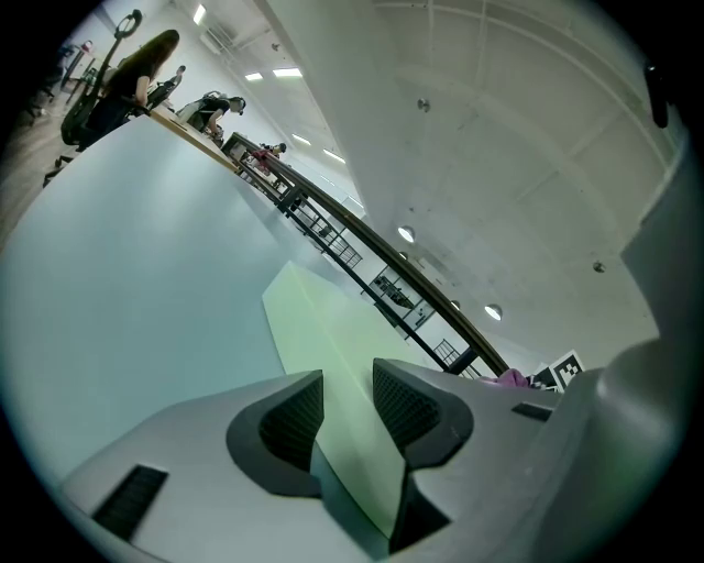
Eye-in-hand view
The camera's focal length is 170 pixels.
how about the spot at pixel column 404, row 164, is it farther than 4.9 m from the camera No
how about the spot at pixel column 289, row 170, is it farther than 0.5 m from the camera Yes
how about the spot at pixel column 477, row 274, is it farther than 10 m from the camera No
